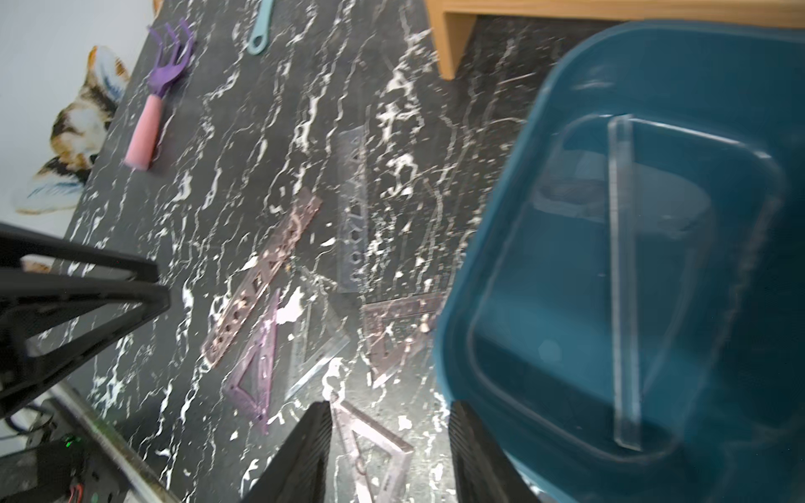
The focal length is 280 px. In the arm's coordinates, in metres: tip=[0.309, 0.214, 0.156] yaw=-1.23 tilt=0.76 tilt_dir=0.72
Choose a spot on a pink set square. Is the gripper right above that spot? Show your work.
Pink set square: pixel (378, 439)
Where the gripper would land: (435, 377)
Offset right in the image ≈ -0.063 m
Offset up in the image ≈ -0.059 m
Image right, in the arm's axes = (cos(yaw), sin(yaw)) = (cos(-1.23), sin(-1.23)) = (0.334, -0.942)
Image up, in the arm's axes = (-sin(yaw), cos(yaw)) = (0.942, 0.334)
Move = offset right × image right + offset up × image up = -0.063 × (0.334, -0.942) + (-0.059) × (0.942, 0.334) = (-0.077, 0.040) m
Goal = tip + move = (0.309, 0.214) + (-0.077, 0.040) = (0.232, 0.254) m
Length of the move = √((-0.077)² + 0.040²) = 0.087 m
Lined up (within 0.02 m)? 0.087 ≥ 0.02, so no
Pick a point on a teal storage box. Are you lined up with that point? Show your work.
Teal storage box: pixel (479, 304)
Where the gripper would land: (435, 377)
Offset right in the image ≈ 0.025 m
Offset up in the image ≈ 0.042 m
Image right, in the arm's axes = (cos(yaw), sin(yaw)) = (cos(-1.23), sin(-1.23)) = (0.334, -0.942)
Image up, in the arm's axes = (-sin(yaw), cos(yaw)) = (0.942, 0.334)
Move = offset right × image right + offset up × image up = 0.025 × (0.334, -0.942) + 0.042 × (0.942, 0.334) = (0.048, -0.010) m
Goal = tip + move = (0.309, 0.214) + (0.048, -0.010) = (0.357, 0.204) m
Length of the move = √(0.048² + (-0.010)²) = 0.049 m
Lined up (within 0.02 m)? 0.049 ≥ 0.02, so no
